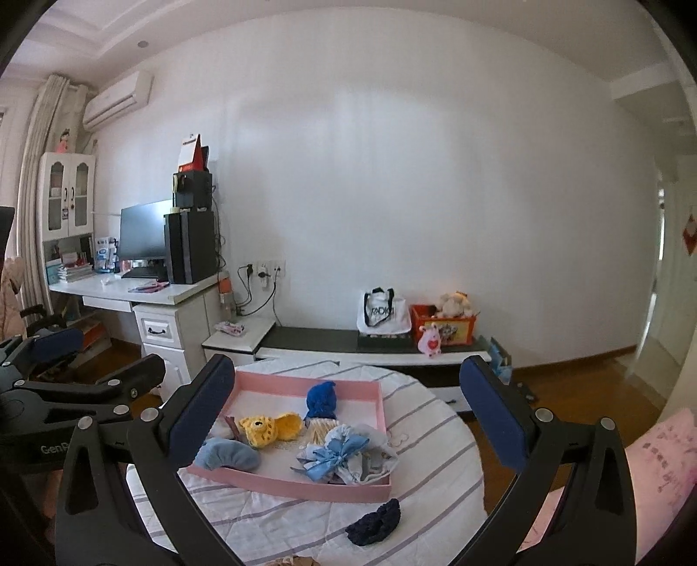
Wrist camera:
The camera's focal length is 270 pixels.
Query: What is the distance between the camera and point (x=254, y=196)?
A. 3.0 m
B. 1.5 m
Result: B. 1.5 m
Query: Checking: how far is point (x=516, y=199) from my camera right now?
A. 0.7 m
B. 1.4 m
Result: B. 1.4 m
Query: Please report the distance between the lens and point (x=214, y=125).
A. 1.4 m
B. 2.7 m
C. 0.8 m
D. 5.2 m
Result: A. 1.4 m
